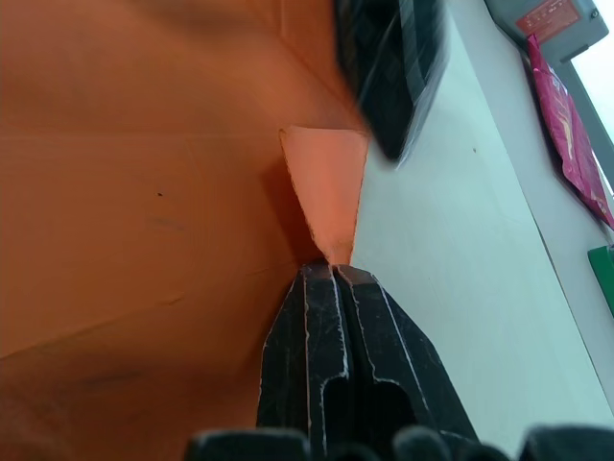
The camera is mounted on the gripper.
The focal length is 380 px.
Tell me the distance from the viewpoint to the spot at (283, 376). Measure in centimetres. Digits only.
5.9

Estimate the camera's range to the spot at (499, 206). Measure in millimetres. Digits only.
241

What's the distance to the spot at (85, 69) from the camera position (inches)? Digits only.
3.8

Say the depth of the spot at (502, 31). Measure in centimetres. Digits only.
47.3

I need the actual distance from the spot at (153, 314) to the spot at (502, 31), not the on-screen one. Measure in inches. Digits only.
21.8

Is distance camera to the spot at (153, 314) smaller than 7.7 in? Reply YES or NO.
YES

